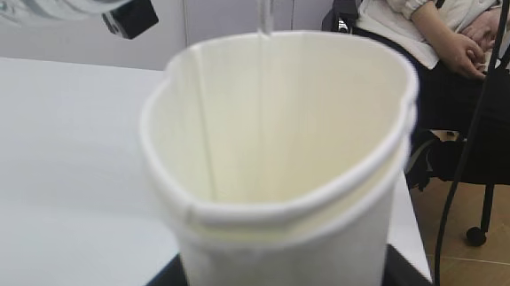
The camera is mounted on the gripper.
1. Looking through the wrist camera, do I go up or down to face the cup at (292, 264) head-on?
Shift up.
